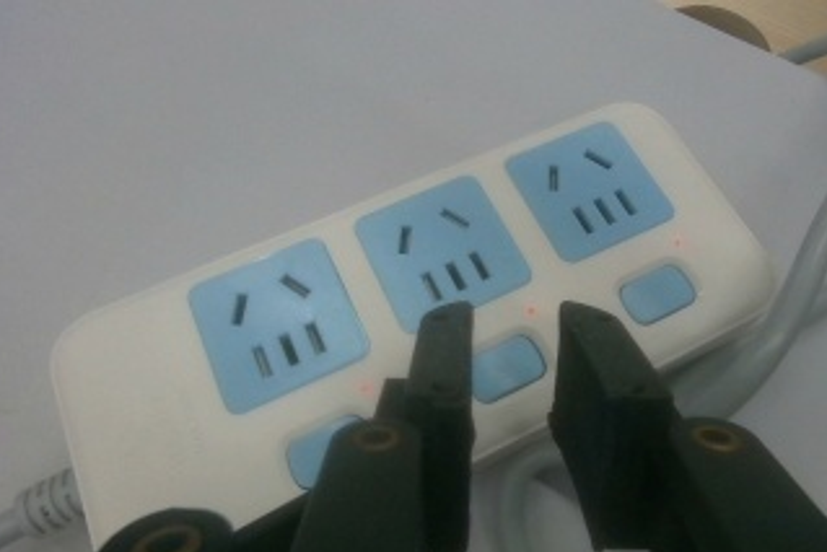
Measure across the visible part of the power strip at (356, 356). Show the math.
Actual size ≈ 16.3 cm
Edges: (75, 470), (729, 207)
Size in the image = √((729 − 75)² + (470 − 207)²) = 705 px
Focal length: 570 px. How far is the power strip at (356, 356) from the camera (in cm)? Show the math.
Distance = focal length × actual size / size in the image = 570 × 16.3 / 705 = 13.2 cm
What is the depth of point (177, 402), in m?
0.122
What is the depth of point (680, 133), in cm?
19.1
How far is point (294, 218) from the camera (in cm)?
17.4
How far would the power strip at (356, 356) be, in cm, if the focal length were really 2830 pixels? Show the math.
Distance = focal length × actual size / size in the image = 2830 × 16.3 / 705 = 65.4 cm
